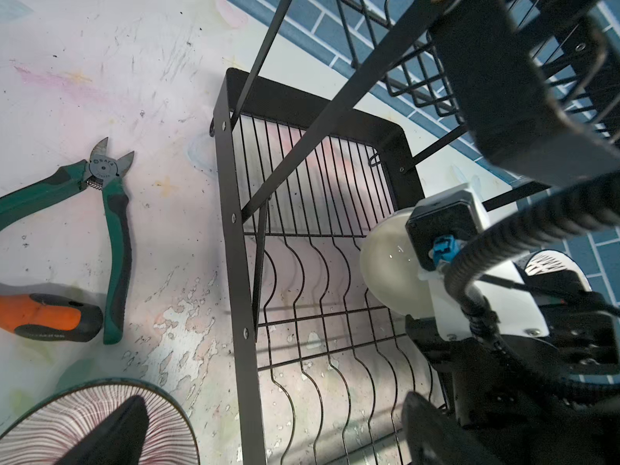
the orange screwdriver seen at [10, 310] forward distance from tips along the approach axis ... 8.5 cm
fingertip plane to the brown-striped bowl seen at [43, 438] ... 3.4 cm
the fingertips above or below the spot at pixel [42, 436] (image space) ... Above
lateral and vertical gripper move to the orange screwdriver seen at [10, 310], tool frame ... Left 17.7 cm, down 2.4 cm
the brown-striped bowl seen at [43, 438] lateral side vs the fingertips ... Left
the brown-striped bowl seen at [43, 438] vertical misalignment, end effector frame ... Down 7.6 cm
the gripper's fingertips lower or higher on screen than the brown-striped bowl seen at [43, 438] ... Higher
